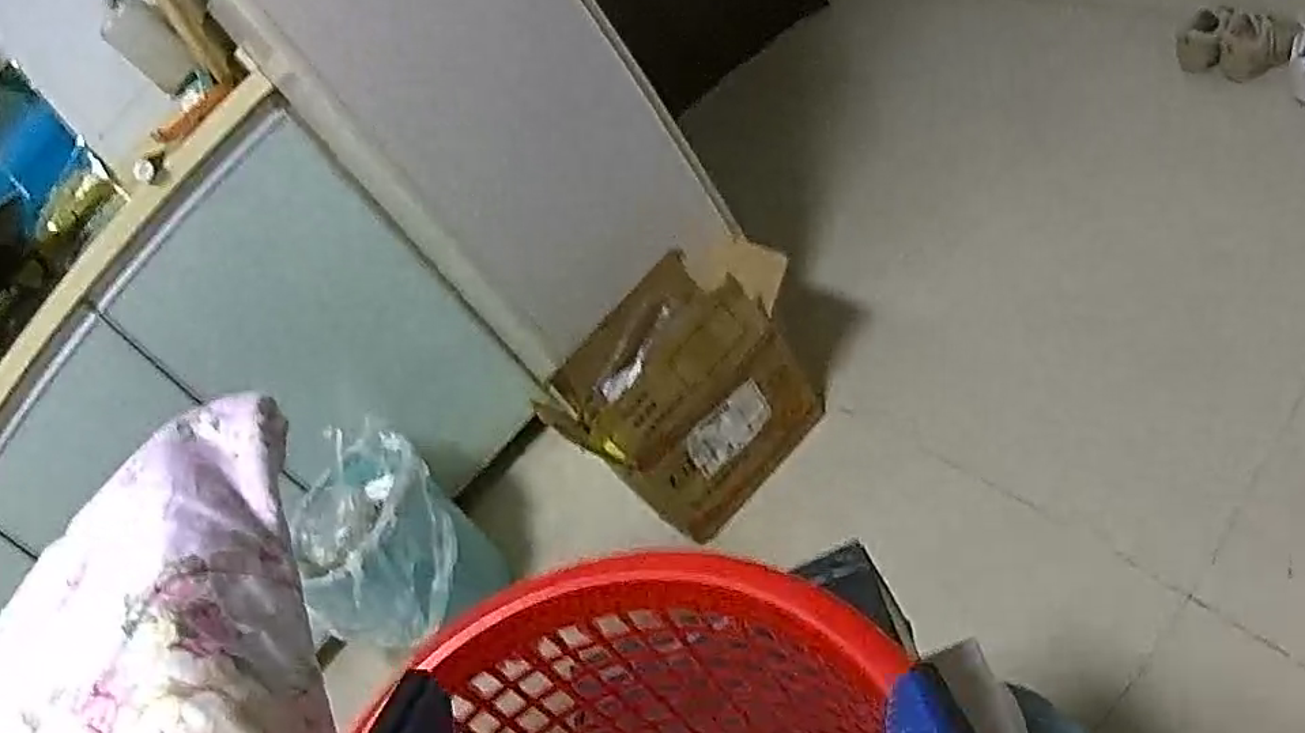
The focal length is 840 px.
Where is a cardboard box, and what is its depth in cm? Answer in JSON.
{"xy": [689, 392], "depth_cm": 100.5}
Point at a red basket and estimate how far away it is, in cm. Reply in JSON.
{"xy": [636, 705], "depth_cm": 26.9}
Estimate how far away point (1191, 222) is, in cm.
100.6
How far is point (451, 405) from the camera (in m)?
1.32
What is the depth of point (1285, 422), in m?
0.78
